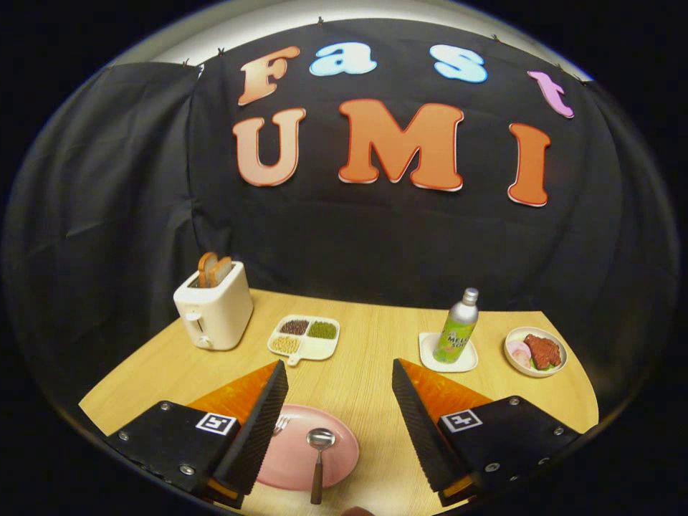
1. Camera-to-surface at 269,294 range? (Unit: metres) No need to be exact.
0.73m
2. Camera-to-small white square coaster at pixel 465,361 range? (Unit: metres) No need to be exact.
0.41m
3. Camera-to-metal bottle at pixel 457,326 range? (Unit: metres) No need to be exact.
0.38m
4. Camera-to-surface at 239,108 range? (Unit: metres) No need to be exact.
0.62m
